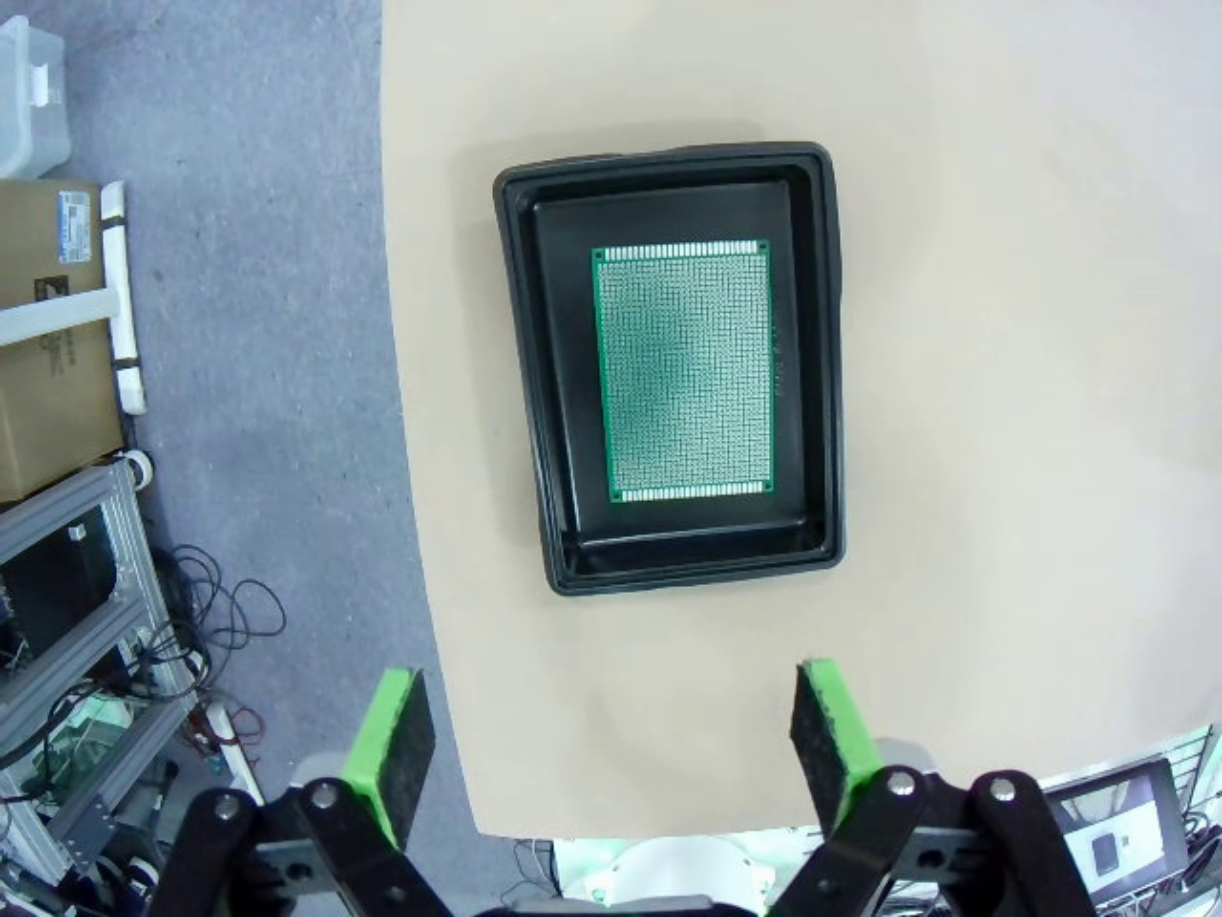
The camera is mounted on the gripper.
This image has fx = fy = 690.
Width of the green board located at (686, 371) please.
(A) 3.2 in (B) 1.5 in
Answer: A
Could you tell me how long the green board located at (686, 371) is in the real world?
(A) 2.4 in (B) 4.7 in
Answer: B
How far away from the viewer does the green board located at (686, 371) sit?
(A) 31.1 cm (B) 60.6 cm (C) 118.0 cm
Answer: A
